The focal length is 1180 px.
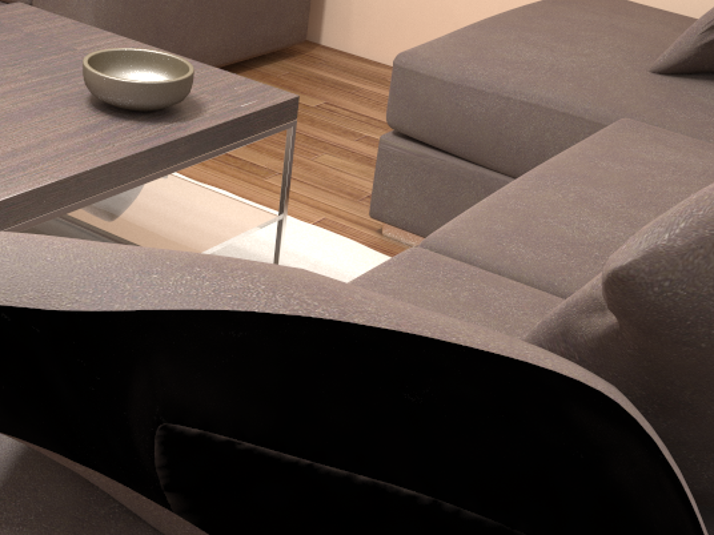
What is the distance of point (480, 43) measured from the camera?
320 cm

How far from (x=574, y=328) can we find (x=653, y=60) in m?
2.17

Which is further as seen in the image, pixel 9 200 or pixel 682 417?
pixel 9 200

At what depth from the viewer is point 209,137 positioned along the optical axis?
2.37 metres

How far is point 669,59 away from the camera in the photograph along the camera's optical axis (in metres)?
3.01

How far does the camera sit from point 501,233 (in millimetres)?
2080

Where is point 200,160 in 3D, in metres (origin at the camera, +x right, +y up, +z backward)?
(-0.31, 0.21, -2.37)

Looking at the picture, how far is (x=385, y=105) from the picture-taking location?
4.39 m

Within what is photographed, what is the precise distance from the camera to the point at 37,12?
2.91m

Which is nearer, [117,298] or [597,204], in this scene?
[117,298]

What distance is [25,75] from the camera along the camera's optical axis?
2496 mm

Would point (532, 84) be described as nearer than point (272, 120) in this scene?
No

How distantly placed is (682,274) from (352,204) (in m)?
2.67

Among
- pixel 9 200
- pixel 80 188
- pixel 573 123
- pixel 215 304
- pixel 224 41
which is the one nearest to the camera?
pixel 215 304

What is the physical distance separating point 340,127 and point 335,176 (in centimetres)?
46

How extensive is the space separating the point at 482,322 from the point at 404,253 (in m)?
0.27

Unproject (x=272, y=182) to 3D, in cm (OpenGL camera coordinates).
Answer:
(-26, 26, -359)

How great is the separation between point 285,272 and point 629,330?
0.97 feet

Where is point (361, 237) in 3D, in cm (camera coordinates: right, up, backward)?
(1, 8, -332)

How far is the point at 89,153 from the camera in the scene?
2160 mm

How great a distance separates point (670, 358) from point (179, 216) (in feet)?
5.86

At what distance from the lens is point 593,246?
6.73 feet

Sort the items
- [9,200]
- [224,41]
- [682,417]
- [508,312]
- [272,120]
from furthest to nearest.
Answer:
[224,41]
[272,120]
[9,200]
[508,312]
[682,417]
